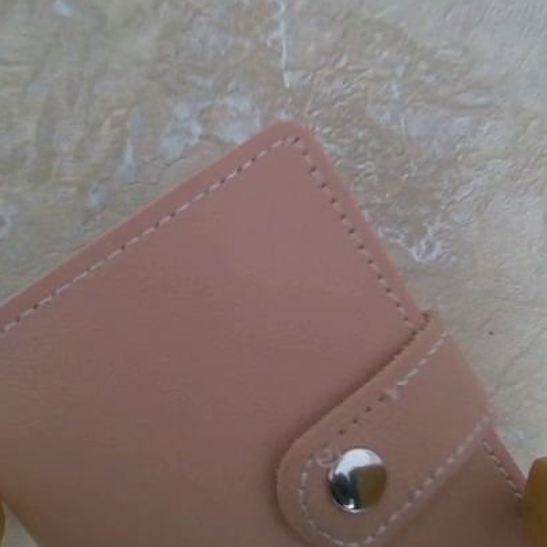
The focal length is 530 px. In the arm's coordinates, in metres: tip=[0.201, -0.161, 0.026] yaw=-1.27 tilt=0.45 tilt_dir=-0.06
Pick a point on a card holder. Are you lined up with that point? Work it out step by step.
Card holder: pixel (191, 422)
Where the gripper would land: (255, 487)
Error right in the image: about -0.011 m
Error up in the image: about 0.014 m
Image right, in the arm's axes = (cos(yaw), sin(yaw)) = (cos(-1.27), sin(-1.27)) = (0.296, -0.955)
Image up, in the arm's axes = (-sin(yaw), cos(yaw)) = (0.955, 0.296)
Move = error right * image right + error up * image up = -0.011 * (0.296, -0.955) + 0.014 * (0.955, 0.296) = (0.010, 0.015) m
New position = tip + move = (0.201, -0.161) + (0.010, 0.015) = (0.211, -0.146) m
Distance to move = sqrt(0.010^2 + 0.015^2) = 0.018 m
Lined up (within 0.02 m)? 0.018 < 0.02, so yes
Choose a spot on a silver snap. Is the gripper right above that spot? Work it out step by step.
Silver snap: pixel (358, 478)
Where the gripper would land: (255, 487)
Error right in the image: about 0.014 m
Error up in the image: about 0.005 m
Image right, in the arm's axes = (cos(yaw), sin(yaw)) = (cos(-1.27), sin(-1.27)) = (0.296, -0.955)
Image up, in the arm's axes = (-sin(yaw), cos(yaw)) = (0.955, 0.296)
Move = error right * image right + error up * image up = 0.014 * (0.296, -0.955) + 0.005 * (0.955, 0.296) = (0.009, -0.012) m
New position = tip + move = (0.201, -0.161) + (0.009, -0.012) = (0.210, -0.173) m
Distance to move = sqrt(0.009^2 + (-0.012)^2) = 0.015 m
Lined up (within 0.02 m)? 0.015 < 0.02, so yes
